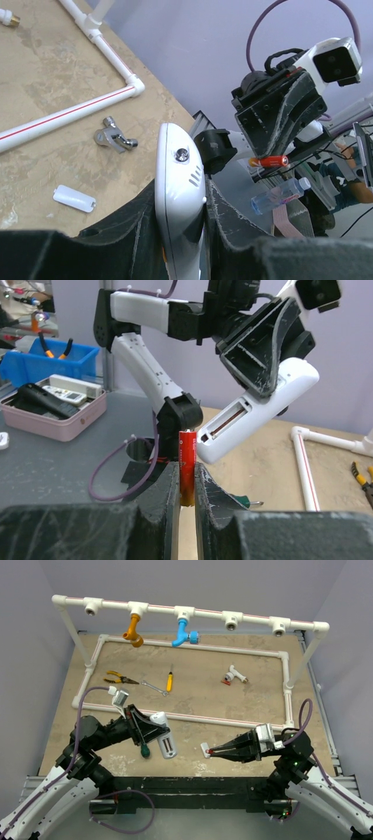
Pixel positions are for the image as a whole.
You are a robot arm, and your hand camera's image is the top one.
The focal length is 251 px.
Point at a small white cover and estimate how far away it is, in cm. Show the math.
Location: (74, 199)
Opposite edges: (54, 191), (95, 206)
Span in pixels = sqrt((95 - 54)^2 + (206 - 191)^2) = 44 px
Physical span ≈ 6.4 cm
Depth = focal length * physical span / span in pixels = 251 * 6.4 / 44 = 36.5 cm
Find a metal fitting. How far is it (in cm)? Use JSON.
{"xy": [113, 137], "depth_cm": 47.9}
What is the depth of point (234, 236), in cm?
6.9
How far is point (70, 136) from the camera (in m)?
0.439
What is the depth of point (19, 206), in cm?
32.6
